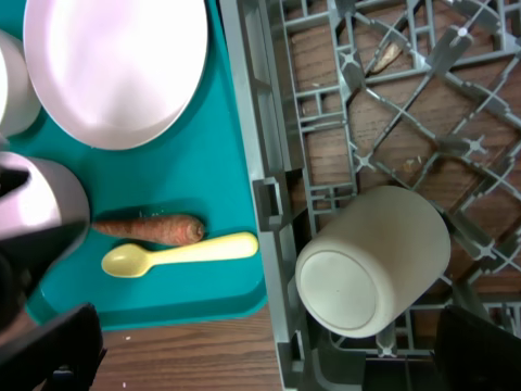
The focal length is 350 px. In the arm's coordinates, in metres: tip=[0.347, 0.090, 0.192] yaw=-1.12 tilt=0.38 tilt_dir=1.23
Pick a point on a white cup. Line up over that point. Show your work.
White cup: at (372, 261)
Where the gripper would land: (318, 232)
Error right in the picture ≈ 0.029 m
Error up in the picture ≈ -0.007 m
Picture right, in the arm's axes = (cos(yaw), sin(yaw)) = (cos(-1.12), sin(-1.12)) = (0.436, -0.900)
Picture up, in the arm's axes = (-sin(yaw), cos(yaw)) = (0.900, 0.436)
Move = error right × picture right + error up × picture up = 0.029 × (0.436, -0.900) + (-0.007) × (0.900, 0.436) = (0.006, -0.029) m
Goal = tip + move = (0.347, 0.090) + (0.006, -0.029) = (0.353, 0.061) m
Length of the move = √(0.006² + (-0.029)²) = 0.030 m
Lined up before the move (within 0.02 m)? 0.030 ≥ 0.02, so no
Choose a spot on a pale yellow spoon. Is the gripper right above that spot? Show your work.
Pale yellow spoon: at (129, 260)
Where the gripper would land: (318, 232)
Error right in the picture ≈ -0.189 m
Error up in the picture ≈ -0.065 m
Picture right, in the arm's axes = (cos(yaw), sin(yaw)) = (cos(-1.12), sin(-1.12)) = (0.436, -0.900)
Picture up, in the arm's axes = (-sin(yaw), cos(yaw)) = (0.900, 0.436)
Move = error right × picture right + error up × picture up = -0.189 × (0.436, -0.900) + (-0.065) × (0.900, 0.436) = (-0.141, 0.142) m
Goal = tip + move = (0.347, 0.090) + (-0.141, 0.142) = (0.206, 0.232) m
Length of the move = √((-0.141)² + 0.142²) = 0.200 m
Lined up (within 0.02 m)? 0.200 ≥ 0.02, so no
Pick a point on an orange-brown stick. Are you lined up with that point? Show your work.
Orange-brown stick: at (177, 229)
Where the gripper would land: (318, 232)
Error right in the picture ≈ -0.128 m
Error up in the picture ≈ -0.027 m
Picture right, in the arm's axes = (cos(yaw), sin(yaw)) = (cos(-1.12), sin(-1.12)) = (0.436, -0.900)
Picture up, in the arm's axes = (-sin(yaw), cos(yaw)) = (0.900, 0.436)
Move = error right × picture right + error up × picture up = -0.128 × (0.436, -0.900) + (-0.027) × (0.900, 0.436) = (-0.080, 0.103) m
Goal = tip + move = (0.347, 0.090) + (-0.080, 0.103) = (0.267, 0.193) m
Length of the move = √((-0.080)² + 0.103²) = 0.130 m
Lined up (within 0.02 m)? 0.130 ≥ 0.02, so no
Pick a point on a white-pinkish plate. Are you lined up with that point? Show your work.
White-pinkish plate: at (116, 50)
Where the gripper would land: (318, 232)
Error right in the picture ≈ -0.198 m
Error up in the picture ≈ 0.127 m
Picture right, in the arm's axes = (cos(yaw), sin(yaw)) = (cos(-1.12), sin(-1.12)) = (0.436, -0.900)
Picture up, in the arm's axes = (-sin(yaw), cos(yaw)) = (0.900, 0.436)
Move = error right × picture right + error up × picture up = -0.198 × (0.436, -0.900) + 0.127 × (0.900, 0.436) = (0.028, 0.234) m
Goal = tip + move = (0.347, 0.090) + (0.028, 0.234) = (0.375, 0.324) m
Length of the move = √(0.028² + 0.234²) = 0.236 m
Lined up (within 0.02 m)? 0.236 ≥ 0.02, so no
